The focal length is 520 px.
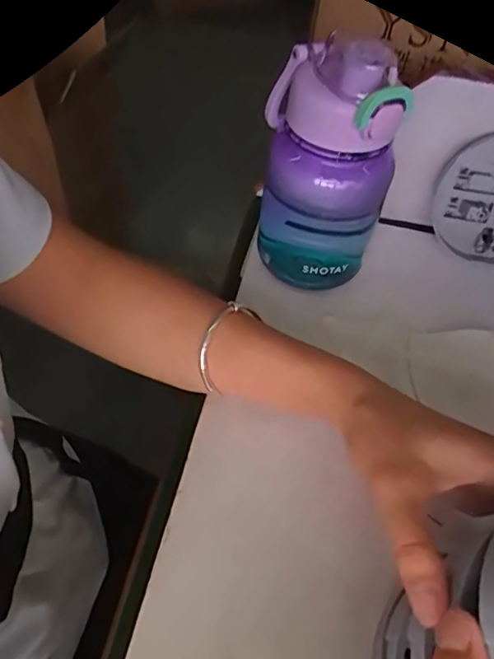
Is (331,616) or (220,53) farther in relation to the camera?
(220,53)

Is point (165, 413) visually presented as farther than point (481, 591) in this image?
Yes

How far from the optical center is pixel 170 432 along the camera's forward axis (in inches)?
22.15

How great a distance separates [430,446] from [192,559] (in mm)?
163

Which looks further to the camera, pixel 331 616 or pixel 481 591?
pixel 331 616

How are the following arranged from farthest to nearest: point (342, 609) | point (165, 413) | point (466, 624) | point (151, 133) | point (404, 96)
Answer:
point (151, 133)
point (165, 413)
point (404, 96)
point (342, 609)
point (466, 624)

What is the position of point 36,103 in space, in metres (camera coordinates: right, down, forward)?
(-0.402, -0.432, 0.990)

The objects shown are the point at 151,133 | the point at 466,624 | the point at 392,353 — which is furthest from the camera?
the point at 151,133

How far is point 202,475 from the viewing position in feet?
1.079

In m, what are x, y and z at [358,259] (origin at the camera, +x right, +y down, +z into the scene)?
(0.088, -0.055, 0.407)

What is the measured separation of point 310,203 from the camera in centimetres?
35.8

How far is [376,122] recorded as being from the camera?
0.983 feet

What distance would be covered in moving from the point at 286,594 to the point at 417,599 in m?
0.096

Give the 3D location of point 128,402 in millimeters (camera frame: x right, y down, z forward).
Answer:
(-133, 81, 578)

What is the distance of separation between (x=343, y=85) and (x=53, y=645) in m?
0.422

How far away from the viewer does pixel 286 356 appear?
0.301 m

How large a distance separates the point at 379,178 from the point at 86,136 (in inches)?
30.32

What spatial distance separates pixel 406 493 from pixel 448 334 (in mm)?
186

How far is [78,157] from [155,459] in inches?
26.41

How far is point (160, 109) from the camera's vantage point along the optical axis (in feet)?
2.357

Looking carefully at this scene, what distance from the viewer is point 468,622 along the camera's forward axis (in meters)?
0.182

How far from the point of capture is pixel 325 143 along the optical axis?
31.6 cm

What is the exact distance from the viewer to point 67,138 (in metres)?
0.992
